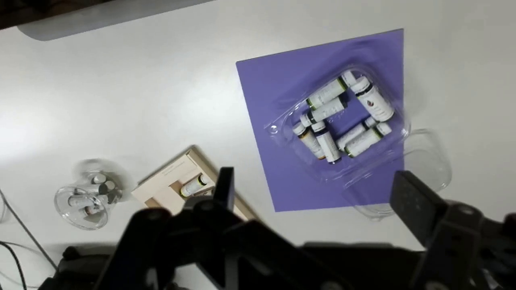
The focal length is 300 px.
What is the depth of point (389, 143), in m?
0.525
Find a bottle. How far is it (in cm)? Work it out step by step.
Position in the image: (301, 131)
Edges: (296, 124), (324, 156)
Size in pixels = sqrt((324 - 296)^2 + (156 - 124)^2) = 43 px
Real size ≈ 7.8 cm
Depth = focal length * real size / size in pixels = 300 * 7.8 / 43 = 54.4 cm
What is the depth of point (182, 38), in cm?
49.1
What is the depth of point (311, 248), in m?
0.096
